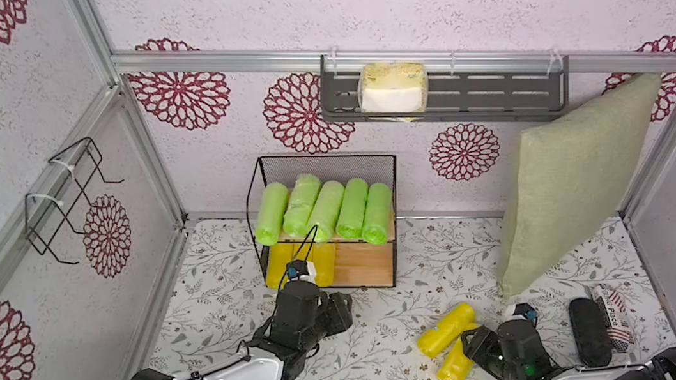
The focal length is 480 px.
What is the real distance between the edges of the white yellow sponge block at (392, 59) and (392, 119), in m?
0.116
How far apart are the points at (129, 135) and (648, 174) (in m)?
1.213
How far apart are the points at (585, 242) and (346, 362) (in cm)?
66.3
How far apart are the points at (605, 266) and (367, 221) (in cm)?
59.9
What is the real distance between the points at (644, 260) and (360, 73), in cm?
84.6
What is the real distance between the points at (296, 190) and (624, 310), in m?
0.753
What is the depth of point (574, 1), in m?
0.878
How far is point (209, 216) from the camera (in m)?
1.260
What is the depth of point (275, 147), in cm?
112.7
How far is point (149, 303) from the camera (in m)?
1.127
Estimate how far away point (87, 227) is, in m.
0.905
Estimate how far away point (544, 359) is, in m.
0.765
